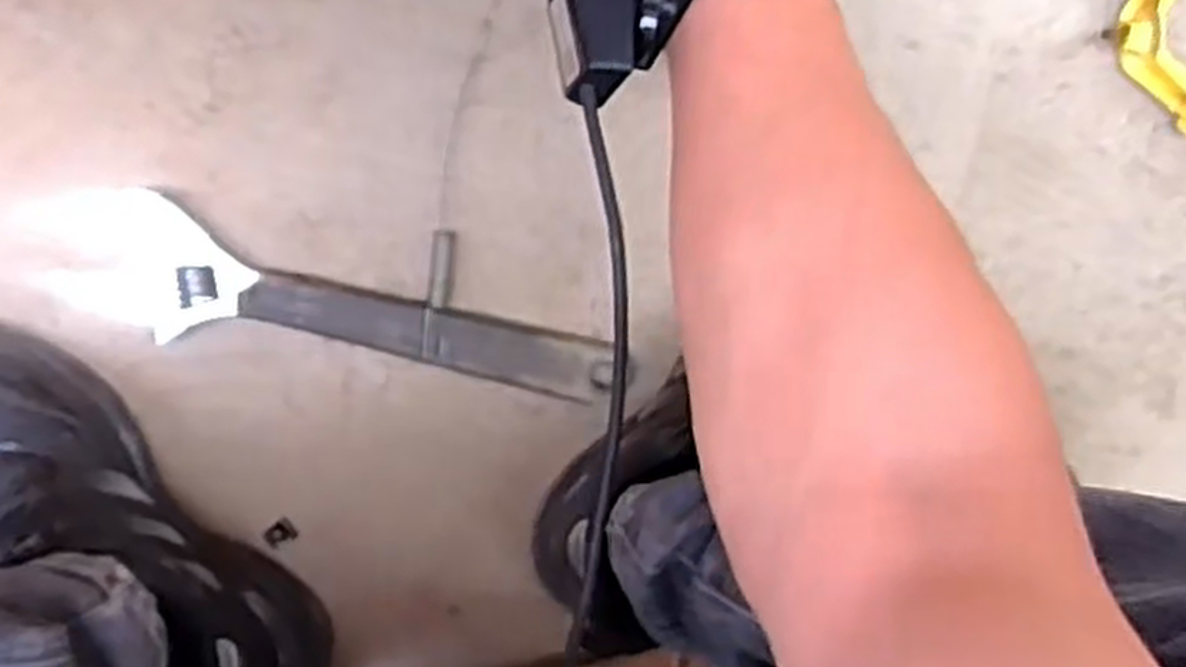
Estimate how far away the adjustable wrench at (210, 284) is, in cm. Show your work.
Edge pixels: (43, 275), (610, 355)
Real size across the view: about 30.7 cm
Size in pixels = sqrt((610 - 43)^2 + (355 - 275)^2) = 573 px
Focal length: about 1110 px
Distance = focal length * real size / size in pixels = 1110 * 30.7 / 573 = 59.5 cm
